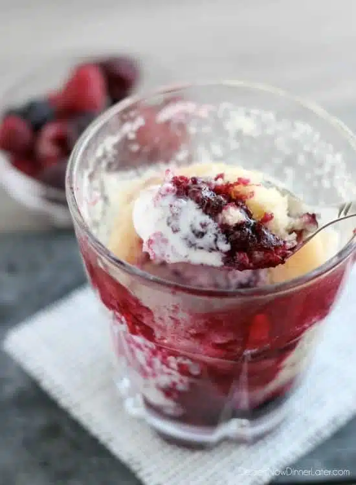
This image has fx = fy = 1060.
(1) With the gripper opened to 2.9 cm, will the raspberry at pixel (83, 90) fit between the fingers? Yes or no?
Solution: yes
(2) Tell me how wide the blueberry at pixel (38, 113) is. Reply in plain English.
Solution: In reality, the blueberry at pixel (38, 113) is 1.3 cm wide.
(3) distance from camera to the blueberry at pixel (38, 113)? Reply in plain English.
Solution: The distance from the camera to the blueberry at pixel (38, 113) is 41.8 cm.
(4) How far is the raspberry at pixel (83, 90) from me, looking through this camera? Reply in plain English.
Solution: From the look of it, the raspberry at pixel (83, 90) is 41.7 cm from the camera.
